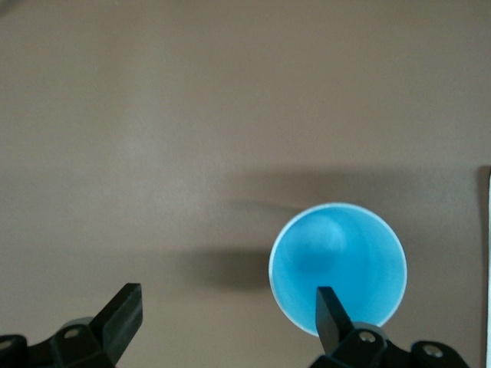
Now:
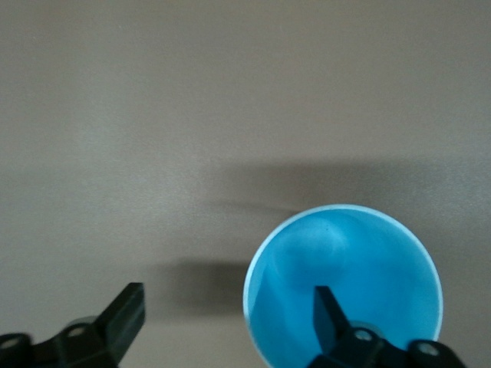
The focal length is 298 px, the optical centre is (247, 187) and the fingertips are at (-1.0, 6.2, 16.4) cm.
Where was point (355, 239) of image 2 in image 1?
[350, 233]
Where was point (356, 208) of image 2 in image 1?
[351, 207]
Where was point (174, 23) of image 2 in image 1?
[208, 57]
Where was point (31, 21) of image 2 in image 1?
[93, 55]
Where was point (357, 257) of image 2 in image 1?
[351, 245]
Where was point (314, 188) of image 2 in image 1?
[318, 191]
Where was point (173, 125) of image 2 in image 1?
[206, 139]
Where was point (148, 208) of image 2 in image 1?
[185, 205]
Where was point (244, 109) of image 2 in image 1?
[263, 127]
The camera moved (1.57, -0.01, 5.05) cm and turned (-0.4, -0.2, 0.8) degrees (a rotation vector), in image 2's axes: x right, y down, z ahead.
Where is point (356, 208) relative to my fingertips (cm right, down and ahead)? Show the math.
In image 1: (351, 207)
Lens distortion: small
Without the rotation = (351, 207) rotated by (0.4, 0.2, -0.8) degrees = (352, 203)
Shift in y = 203 - 208 = -5 px, too small to triangulate
Depth by eye ≈ 15.4 cm
Right of the camera = (x - centre x) × depth / focal length = (356 - 247) × 15.4 / 298 = 5.6 cm
Down from the camera = (y - centre y) × depth / focal length = (208 - 187) × 15.4 / 298 = 1.1 cm
From the fingertips = (right, down, depth) - fingertips = (5.6, 1.1, 15.4) - (-1.0, 6.2, 16.4) = (6.6, -5.1, -1.0) cm
Between the fingers? no
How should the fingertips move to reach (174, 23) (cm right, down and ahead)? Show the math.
In image 1: (208, 57)
Lens distortion: small
Without the rotation = (208, 57) rotated by (0.4, 0.2, -0.8) degrees = (207, 55)
Shift in x = 207 - 174 = 33 px
Pixels from centre = 207 - 247 = -40 px
Depth = (focal length × move right - pixels from centre × move ahead) / shift = (298 × 1.57 - (-40) × 5.05) / 33 = (467.86 - (-202)) / 33 = 669.86 / 33 = 20.3 cm
Right of the camera = (x - centre x) × depth / focal length = (174 - 247) × 20.3 / 298 = -5.0 cm
Down from the camera = (y - centre y) × depth / focal length = (23 - 187) × 20.3 / 298 = -11.2 cm
From the fingertips = (right, down, depth) - fingertips = (-5.0, -11.2, 20.3) - (-1.0, 6.2, 16.4) = (-4.0, -17.4, 3.9) cm
Between the fingers? no
